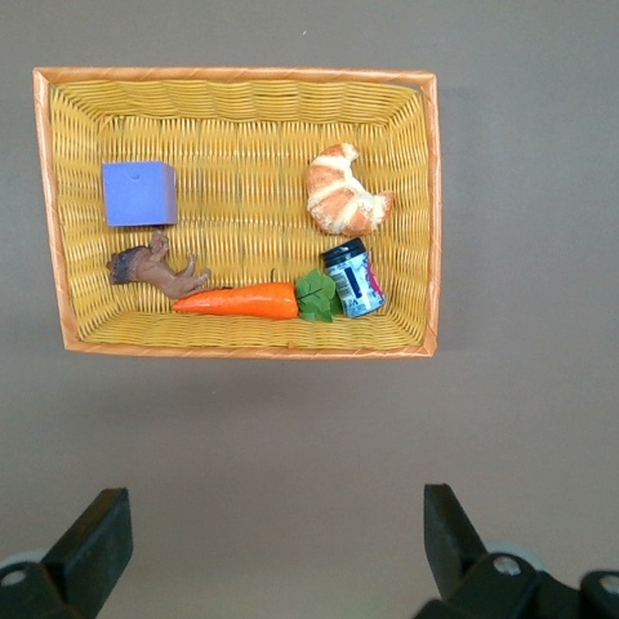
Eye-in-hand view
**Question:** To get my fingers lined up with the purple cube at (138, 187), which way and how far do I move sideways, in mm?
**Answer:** left by 159

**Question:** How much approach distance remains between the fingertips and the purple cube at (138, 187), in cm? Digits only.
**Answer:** 35.2

